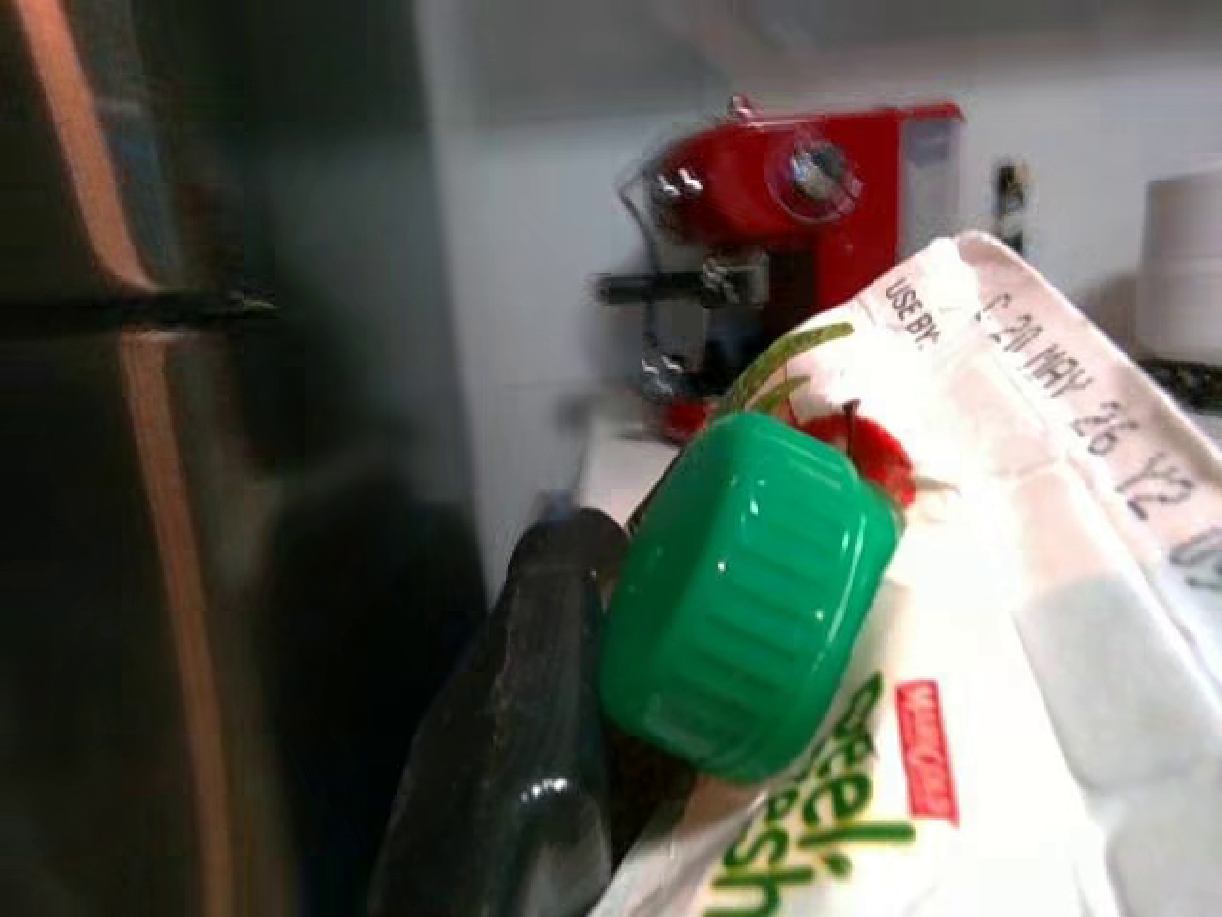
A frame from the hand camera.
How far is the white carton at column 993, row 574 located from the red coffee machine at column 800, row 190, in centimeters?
60.8
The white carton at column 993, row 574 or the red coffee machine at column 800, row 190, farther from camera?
red coffee machine
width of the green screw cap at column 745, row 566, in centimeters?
2.1
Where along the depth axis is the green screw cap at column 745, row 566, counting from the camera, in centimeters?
6.1
